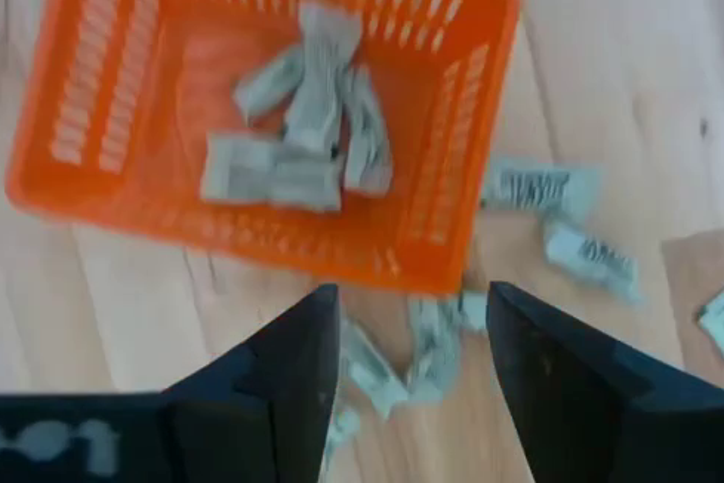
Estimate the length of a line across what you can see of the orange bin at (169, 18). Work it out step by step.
True span ≈ 15.2 cm
Edges: (38, 45), (489, 141)
Span in pixels = √((489 − 38)² + (141 − 45)²) = 461 px
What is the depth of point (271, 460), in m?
0.057
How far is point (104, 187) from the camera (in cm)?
18.8
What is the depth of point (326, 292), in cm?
9.9
